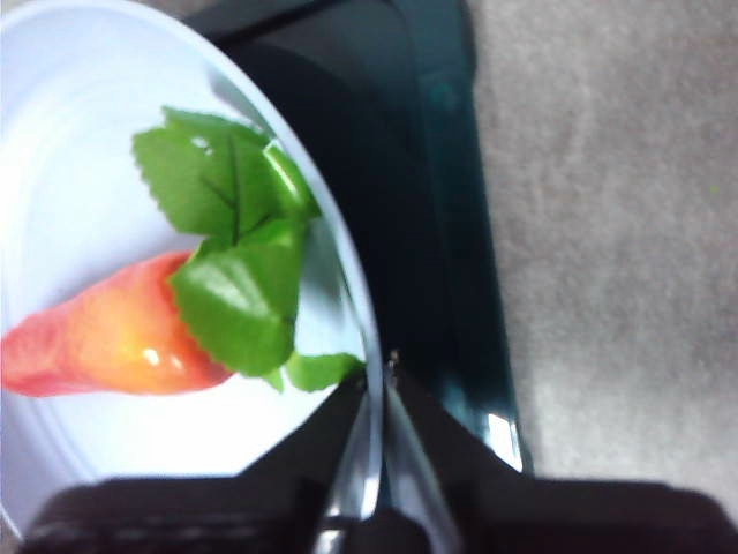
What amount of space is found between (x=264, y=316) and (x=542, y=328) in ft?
0.231

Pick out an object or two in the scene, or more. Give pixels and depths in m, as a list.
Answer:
- carrot [105, 339]: 0.131 m

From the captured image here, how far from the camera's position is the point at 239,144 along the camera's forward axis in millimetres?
118

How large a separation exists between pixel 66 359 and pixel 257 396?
55 millimetres

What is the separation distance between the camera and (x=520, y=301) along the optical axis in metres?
0.131

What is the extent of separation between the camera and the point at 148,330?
124 millimetres

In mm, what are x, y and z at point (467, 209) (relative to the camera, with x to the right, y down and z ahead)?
(21, -16, 125)

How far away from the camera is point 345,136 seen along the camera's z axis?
138 mm

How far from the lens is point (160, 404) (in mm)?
190

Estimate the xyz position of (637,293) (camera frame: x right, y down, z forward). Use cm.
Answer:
(5.9, 0.4, 11.9)

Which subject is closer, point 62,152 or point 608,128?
point 608,128

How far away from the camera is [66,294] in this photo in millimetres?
195

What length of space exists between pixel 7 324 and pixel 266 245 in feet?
0.537

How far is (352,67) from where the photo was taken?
133mm

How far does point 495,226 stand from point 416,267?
22 millimetres

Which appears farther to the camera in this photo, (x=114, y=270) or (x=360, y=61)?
(x=114, y=270)

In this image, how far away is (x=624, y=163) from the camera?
115 mm

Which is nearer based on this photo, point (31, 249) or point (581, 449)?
point (581, 449)
